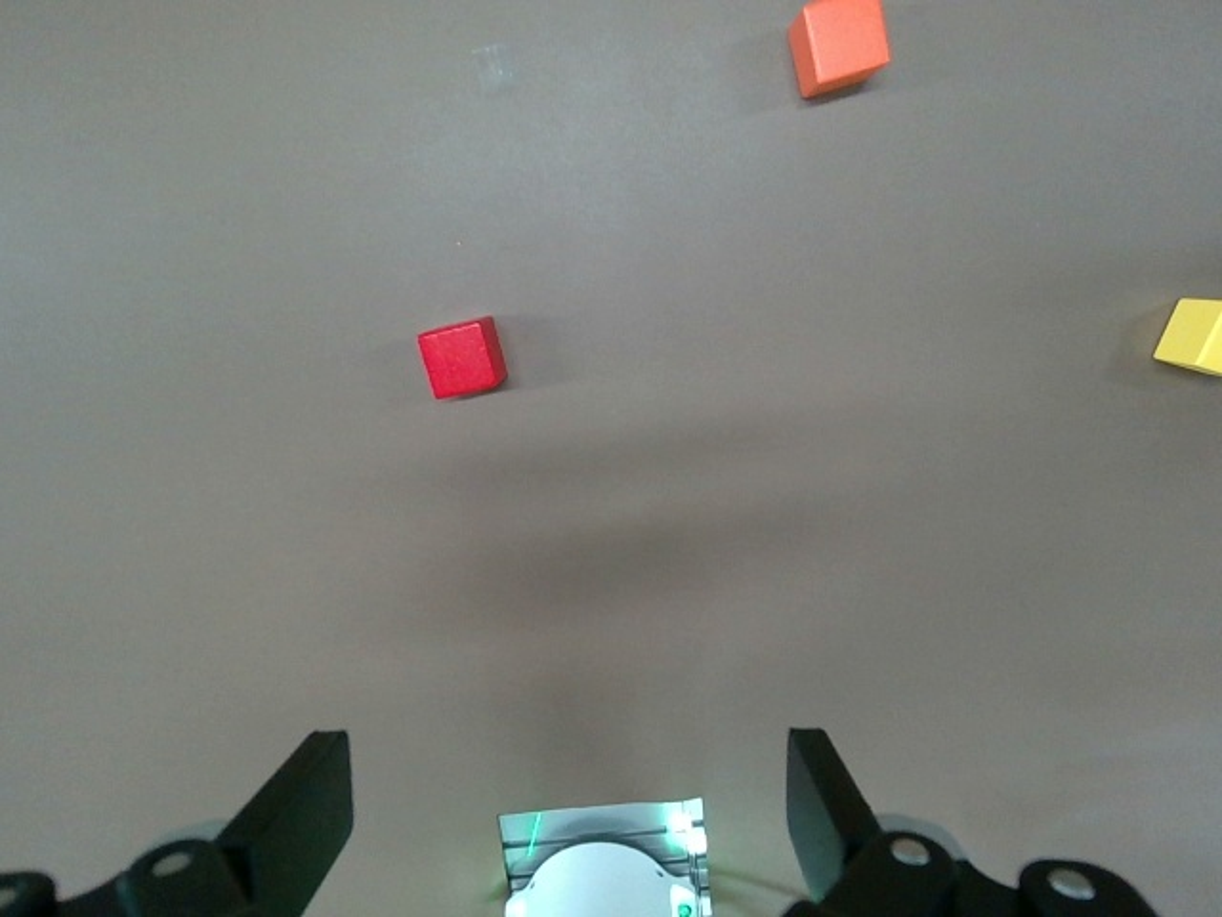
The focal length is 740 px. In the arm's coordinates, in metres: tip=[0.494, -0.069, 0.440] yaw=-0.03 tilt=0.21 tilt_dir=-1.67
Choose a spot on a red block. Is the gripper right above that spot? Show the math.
Red block: at (464, 362)
Where the gripper would land: (611, 378)
Offset right in the image ~ -0.107 m
Offset up in the image ~ 0.023 m
Image right, in the arm's axes = (cos(yaw), sin(yaw)) = (cos(-0.03), sin(-0.03)) = (1.000, -0.030)
Image up, in the arm's axes = (-sin(yaw), cos(yaw)) = (0.030, 1.000)
Move = offset right * image right + offset up * image up = -0.107 * (1.000, -0.030) + 0.023 * (0.030, 1.000) = (-0.106, 0.026) m
New position = tip + move = (0.494, -0.069) + (-0.106, 0.026) = (0.388, -0.043) m
Distance to move = sqrt((-0.106)**2 + 0.026**2) = 0.109 m
Lined up (within 0.02 m)? 0.109 >= 0.02, so no
